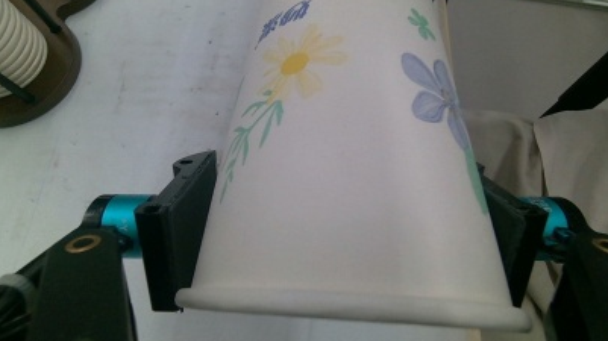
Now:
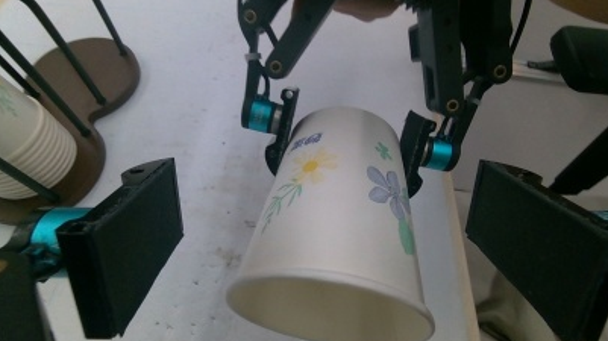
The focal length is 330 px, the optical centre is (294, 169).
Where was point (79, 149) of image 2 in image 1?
[50, 46]
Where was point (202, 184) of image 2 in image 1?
[188, 85]
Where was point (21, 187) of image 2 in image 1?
out of view
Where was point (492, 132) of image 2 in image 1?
[498, 58]
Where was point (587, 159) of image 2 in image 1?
[599, 73]
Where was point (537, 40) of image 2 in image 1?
out of view
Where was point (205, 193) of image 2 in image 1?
[192, 94]
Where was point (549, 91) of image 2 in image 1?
[565, 12]
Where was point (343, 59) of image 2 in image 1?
out of view
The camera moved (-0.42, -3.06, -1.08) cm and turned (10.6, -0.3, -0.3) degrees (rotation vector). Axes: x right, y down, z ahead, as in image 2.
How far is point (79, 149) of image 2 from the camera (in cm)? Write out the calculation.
Match in image 1: (50, 46)
Lens distortion: small
Without the rotation = (50, 46) rotated by (-10.6, 0.3, 0.3) degrees = (65, 111)
Shift in y = 111 − 149 = -38 px
Pixels from centre = 111 − 169 = -58 px
Depth = (focal length × move down − pixels from centre × move ahead) / shift = (330 × (-3.06) − (-58) × (-1.08)) / (-38) = (-1009.8 − 62.64) / (-38) = -1072.44 / (-38) = 28.2 cm
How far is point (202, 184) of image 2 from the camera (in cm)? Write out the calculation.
Match in image 1: (188, 85)
Lens distortion: small
Without the rotation = (188, 85) rotated by (-10.6, 0.3, 0.3) degrees = (193, 147)
Shift in y = 147 − 184 = -37 px
Pixels from centre = 147 − 169 = -22 px
Depth = (focal length × move down − pixels from centre × move ahead) / shift = (330 × (-3.06) − (-22) × (-1.08)) / (-37) = (-1009.8 − 23.76) / (-37) = -1033.56 / (-37) = 27.9 cm
